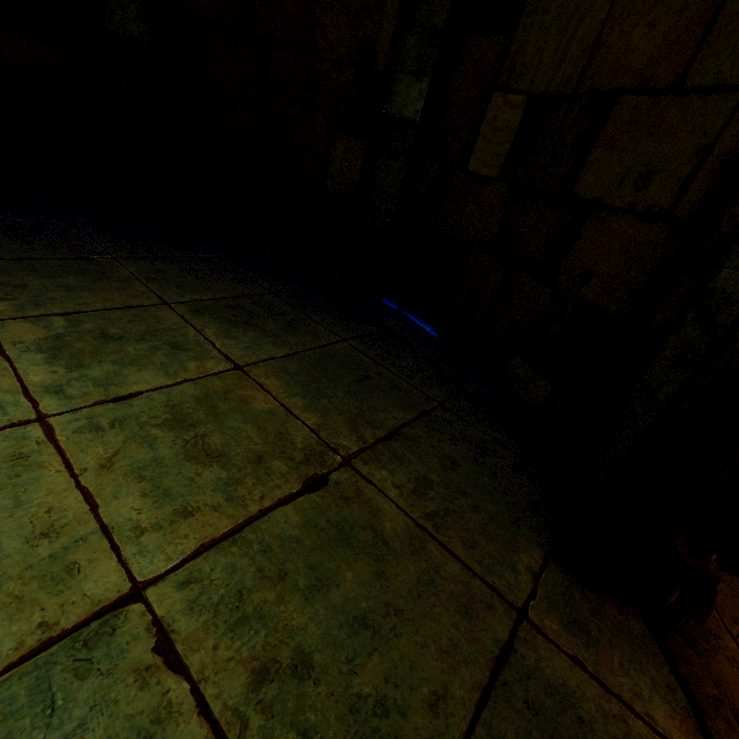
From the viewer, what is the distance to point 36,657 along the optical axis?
1.13 m

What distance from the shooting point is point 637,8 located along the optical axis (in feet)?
7.65

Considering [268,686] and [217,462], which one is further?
[217,462]

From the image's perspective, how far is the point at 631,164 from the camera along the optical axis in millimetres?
2350

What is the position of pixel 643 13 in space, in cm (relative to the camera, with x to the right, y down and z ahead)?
(171, -222, 230)

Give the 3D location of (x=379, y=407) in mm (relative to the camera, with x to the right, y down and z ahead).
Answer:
(73, 279, 2744)

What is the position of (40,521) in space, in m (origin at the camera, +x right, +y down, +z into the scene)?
(-1.30, 0.60, 1.46)

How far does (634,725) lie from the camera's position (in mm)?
1400

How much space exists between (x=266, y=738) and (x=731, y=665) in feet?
7.20

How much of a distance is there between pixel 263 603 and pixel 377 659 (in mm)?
470

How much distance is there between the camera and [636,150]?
2.32 meters

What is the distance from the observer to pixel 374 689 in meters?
1.28

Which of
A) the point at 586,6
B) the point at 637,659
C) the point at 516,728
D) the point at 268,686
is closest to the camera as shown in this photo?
the point at 268,686

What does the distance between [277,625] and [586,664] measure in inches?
50.8

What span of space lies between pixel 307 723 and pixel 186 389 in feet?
5.96

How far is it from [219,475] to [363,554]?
0.81 meters

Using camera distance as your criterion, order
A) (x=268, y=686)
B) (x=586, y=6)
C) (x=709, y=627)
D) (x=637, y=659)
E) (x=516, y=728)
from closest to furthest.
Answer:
(x=268, y=686) → (x=516, y=728) → (x=637, y=659) → (x=709, y=627) → (x=586, y=6)

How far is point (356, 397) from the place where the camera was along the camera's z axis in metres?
2.77

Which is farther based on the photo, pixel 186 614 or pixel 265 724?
pixel 186 614

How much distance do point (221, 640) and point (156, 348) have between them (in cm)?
201

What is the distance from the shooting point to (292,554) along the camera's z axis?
1615 mm

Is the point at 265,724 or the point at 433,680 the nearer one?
the point at 265,724

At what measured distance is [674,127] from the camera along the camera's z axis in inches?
83.8
